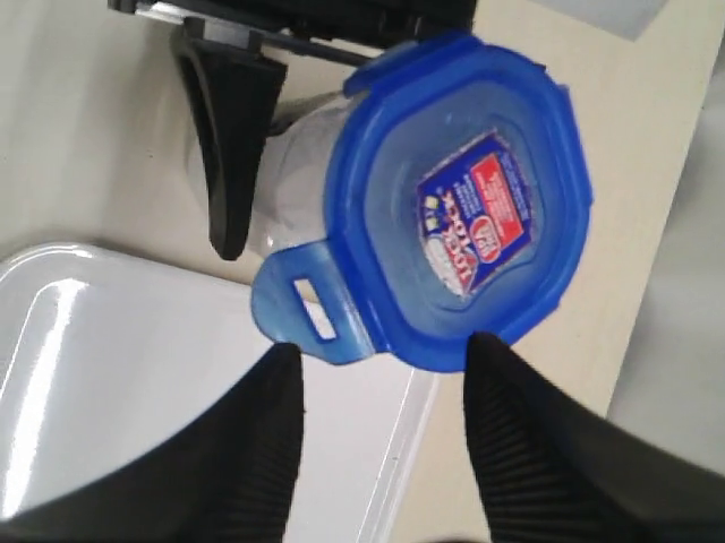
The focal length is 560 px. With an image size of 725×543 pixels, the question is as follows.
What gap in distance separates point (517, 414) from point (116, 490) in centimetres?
5.5

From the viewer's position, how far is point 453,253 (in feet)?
0.507

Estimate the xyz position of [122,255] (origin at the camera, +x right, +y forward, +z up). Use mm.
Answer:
(-119, 281, -5)

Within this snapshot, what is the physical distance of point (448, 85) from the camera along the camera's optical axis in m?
0.146

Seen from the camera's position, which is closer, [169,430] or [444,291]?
[444,291]

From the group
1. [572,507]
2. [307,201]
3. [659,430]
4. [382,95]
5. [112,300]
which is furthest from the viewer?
[659,430]

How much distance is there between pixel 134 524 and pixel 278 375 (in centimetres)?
4.4

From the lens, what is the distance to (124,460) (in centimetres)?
30.3

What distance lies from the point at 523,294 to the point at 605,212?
1.221 ft

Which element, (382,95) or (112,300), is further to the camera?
(112,300)

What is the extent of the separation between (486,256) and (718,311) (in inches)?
16.88

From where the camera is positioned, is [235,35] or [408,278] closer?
[408,278]

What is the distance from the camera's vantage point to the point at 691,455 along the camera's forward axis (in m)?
0.467

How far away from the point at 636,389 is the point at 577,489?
1.724 feet

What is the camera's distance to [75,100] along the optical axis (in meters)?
0.262

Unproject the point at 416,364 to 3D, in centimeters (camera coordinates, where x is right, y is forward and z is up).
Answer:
(1.5, 15.3, -3.3)

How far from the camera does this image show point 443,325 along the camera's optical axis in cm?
15.8

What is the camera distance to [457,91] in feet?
0.486

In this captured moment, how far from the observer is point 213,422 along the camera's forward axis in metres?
0.082

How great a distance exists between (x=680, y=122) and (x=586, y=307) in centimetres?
20.3

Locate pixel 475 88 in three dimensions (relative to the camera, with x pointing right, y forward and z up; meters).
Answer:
(0.031, 0.151, 0.042)

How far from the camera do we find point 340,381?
37.3cm

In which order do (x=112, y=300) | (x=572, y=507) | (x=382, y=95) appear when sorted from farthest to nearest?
(x=112, y=300) > (x=382, y=95) > (x=572, y=507)
